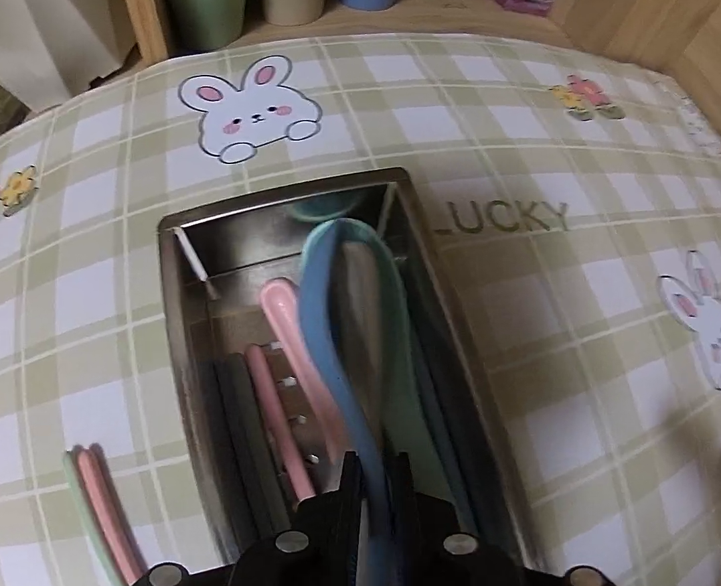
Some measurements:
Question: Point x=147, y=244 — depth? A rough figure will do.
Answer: 18 centimeters.

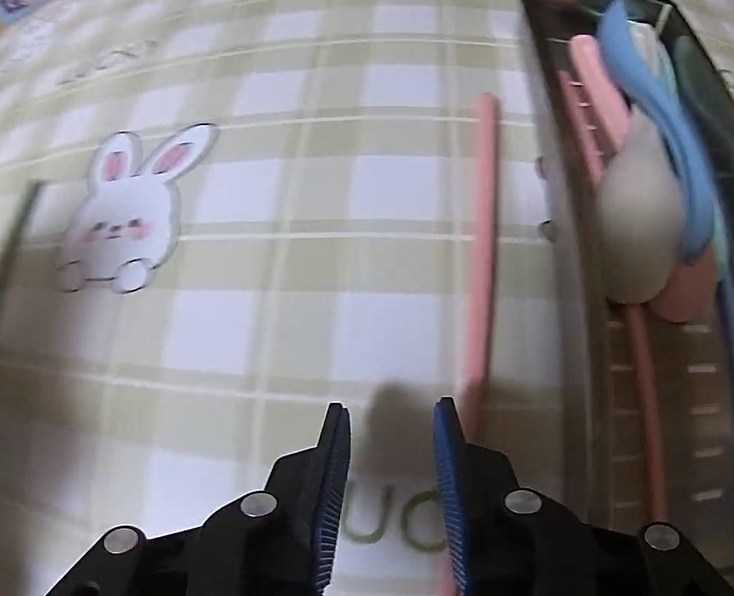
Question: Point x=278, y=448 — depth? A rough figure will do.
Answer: 14 centimeters.

